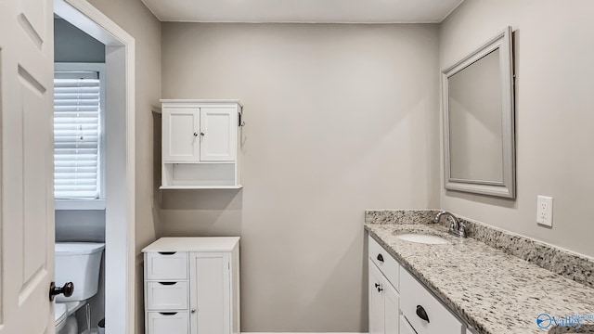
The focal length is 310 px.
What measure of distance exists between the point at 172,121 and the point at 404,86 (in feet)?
5.84

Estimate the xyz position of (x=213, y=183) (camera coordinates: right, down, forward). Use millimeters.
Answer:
(-654, 126, 2375)

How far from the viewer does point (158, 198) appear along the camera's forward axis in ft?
7.70

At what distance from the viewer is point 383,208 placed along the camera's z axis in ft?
7.95

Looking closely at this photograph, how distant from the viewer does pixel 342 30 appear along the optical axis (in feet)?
7.92

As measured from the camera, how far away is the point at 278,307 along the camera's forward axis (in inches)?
95.2

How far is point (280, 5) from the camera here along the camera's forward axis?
2139mm

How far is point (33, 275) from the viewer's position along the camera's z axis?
98 cm

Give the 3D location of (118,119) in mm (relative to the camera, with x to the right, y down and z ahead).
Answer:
(-1092, -292, 1865)

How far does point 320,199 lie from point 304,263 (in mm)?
523

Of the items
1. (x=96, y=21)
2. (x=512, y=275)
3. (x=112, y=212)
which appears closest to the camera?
(x=512, y=275)

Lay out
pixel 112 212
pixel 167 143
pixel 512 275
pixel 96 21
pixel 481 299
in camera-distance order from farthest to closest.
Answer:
pixel 167 143 → pixel 112 212 → pixel 96 21 → pixel 512 275 → pixel 481 299

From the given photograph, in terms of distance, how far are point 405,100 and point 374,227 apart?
1024 mm

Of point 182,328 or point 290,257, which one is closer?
point 182,328

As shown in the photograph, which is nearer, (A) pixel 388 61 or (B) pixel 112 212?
(B) pixel 112 212

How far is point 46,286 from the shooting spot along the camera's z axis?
3.46 feet

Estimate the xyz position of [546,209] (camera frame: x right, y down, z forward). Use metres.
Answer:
(1.11, 0.19, 1.36)

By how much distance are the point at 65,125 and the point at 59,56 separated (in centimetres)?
55

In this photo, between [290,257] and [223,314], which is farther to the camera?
[290,257]

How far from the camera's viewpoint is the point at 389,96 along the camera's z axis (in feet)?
7.91

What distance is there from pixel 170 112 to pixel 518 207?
7.25 ft

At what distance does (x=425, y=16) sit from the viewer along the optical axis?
7.58 feet

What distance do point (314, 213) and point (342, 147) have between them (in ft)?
1.88
